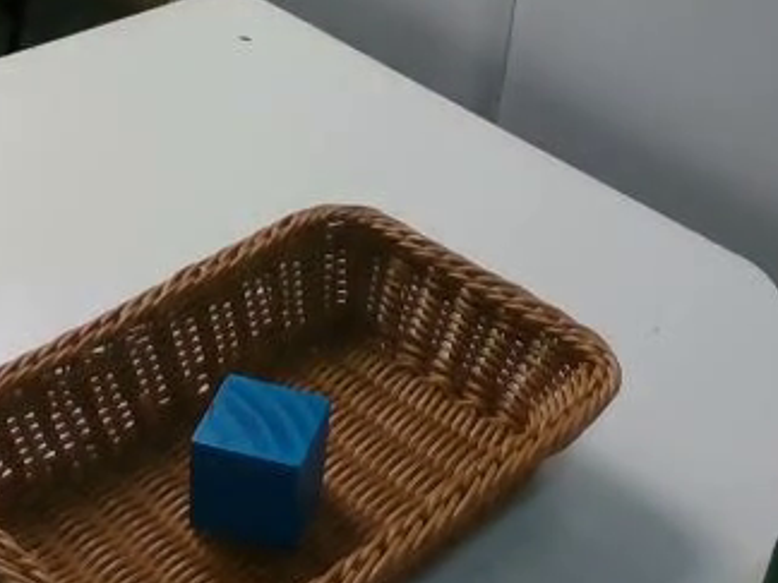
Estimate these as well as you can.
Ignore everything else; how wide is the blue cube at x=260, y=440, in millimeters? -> 58
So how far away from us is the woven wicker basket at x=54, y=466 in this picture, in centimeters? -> 68.1
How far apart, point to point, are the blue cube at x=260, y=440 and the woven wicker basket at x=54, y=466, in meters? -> 0.110
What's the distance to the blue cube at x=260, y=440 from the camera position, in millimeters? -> 627
